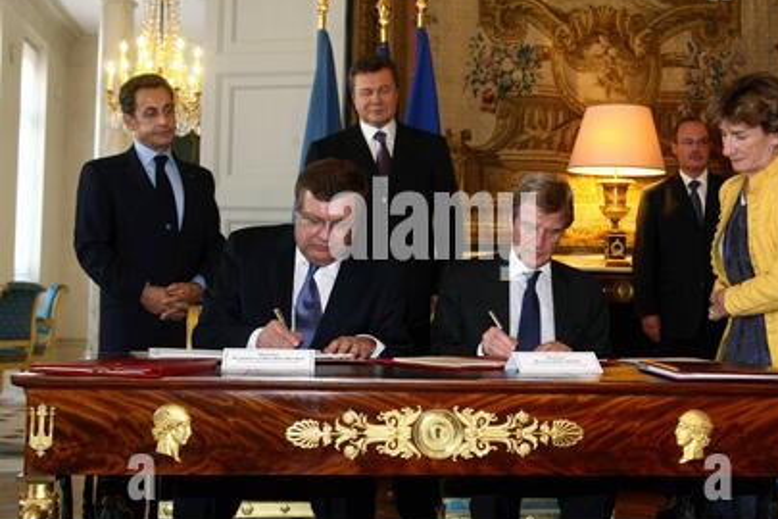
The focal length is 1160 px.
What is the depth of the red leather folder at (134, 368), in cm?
227.9
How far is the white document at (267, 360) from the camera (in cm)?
235.5
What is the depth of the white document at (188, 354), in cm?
268.0
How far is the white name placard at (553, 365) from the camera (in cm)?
243.6
